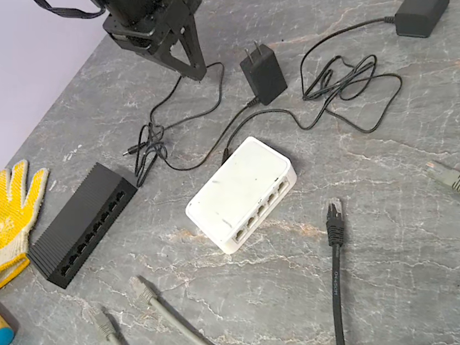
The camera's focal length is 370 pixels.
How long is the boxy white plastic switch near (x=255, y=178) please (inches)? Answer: I make the boxy white plastic switch near (x=255, y=178) about 4.1 inches.
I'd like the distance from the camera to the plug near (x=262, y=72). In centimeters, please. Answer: Around 40.7 centimeters.
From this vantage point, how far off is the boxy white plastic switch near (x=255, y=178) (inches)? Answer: Around 14.3 inches.
